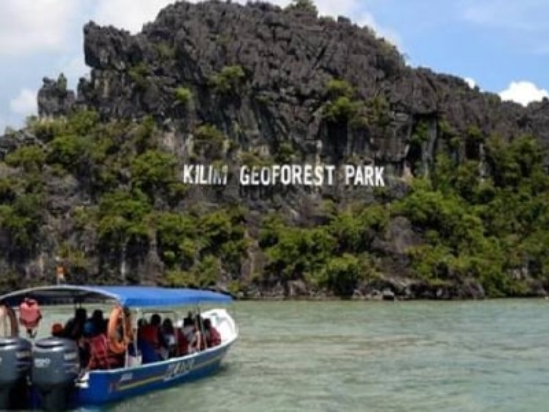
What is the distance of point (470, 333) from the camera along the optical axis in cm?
3095

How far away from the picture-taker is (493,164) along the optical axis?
222ft

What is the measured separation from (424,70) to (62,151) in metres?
22.4

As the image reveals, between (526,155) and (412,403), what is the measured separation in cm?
5338

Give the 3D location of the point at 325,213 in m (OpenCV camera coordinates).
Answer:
(2.87, 0.42, 62.34)

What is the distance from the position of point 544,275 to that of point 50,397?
5237 centimetres

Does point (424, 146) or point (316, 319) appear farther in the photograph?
point (424, 146)

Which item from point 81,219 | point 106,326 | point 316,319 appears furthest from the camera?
point 81,219

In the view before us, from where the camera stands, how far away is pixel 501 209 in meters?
66.4

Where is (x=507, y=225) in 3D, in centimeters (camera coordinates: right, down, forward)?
(1365, 117, 6590)

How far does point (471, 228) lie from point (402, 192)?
439cm

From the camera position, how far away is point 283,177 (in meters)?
63.1

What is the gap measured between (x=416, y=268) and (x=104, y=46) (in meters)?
22.7

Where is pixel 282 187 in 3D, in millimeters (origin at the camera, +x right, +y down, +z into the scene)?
(427, -1052, 63295)

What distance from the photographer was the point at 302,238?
60421mm

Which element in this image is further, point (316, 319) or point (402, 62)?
point (402, 62)

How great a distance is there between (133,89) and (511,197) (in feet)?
76.4

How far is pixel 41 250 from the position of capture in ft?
194

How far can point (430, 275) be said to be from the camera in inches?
2350

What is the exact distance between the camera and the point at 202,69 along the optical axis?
64713 mm

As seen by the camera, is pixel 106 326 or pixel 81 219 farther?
pixel 81 219

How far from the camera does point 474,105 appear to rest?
67.9 metres

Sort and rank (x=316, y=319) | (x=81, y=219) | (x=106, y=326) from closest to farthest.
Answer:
(x=106, y=326) → (x=316, y=319) → (x=81, y=219)
